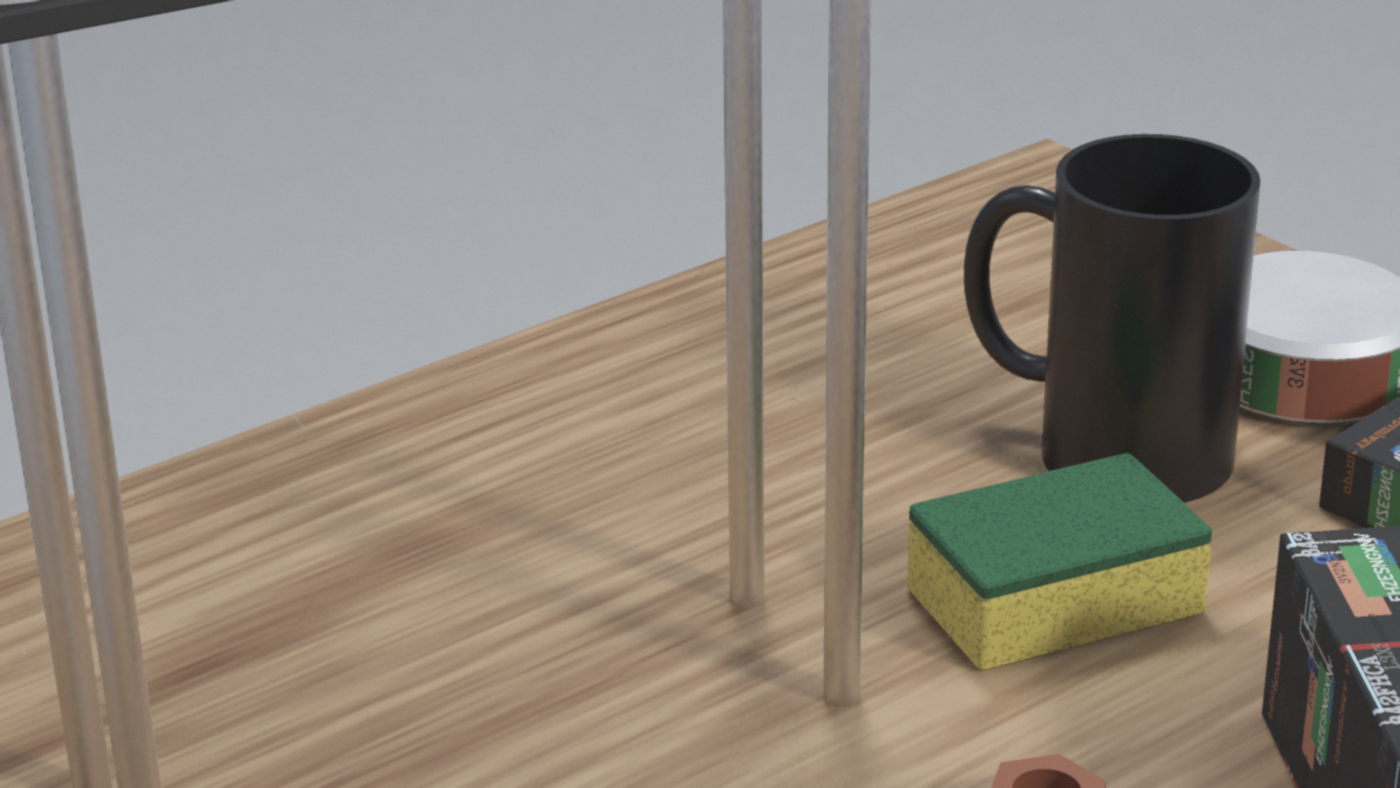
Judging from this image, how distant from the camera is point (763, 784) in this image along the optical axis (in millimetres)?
851

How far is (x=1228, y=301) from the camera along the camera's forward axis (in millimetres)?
958

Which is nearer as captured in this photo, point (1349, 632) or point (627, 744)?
point (1349, 632)

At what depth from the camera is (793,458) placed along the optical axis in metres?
1.022

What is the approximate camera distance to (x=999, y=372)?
3.531 feet

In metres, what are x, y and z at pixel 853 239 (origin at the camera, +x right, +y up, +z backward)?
(0.045, 0.045, -0.805)

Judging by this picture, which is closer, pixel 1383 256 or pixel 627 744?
pixel 627 744

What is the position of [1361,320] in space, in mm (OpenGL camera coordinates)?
(247, 27, -1035)

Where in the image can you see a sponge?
(1057,560)

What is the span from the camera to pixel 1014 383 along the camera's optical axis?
3.506 feet

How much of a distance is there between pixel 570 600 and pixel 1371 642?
0.279m

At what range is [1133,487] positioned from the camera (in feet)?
3.066

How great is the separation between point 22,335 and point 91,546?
71mm

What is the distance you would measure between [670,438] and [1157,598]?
0.684 ft

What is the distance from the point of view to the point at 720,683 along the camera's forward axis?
2.947 ft

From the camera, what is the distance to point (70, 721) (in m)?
0.832

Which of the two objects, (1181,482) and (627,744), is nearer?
(627,744)

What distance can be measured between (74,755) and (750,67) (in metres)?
0.292
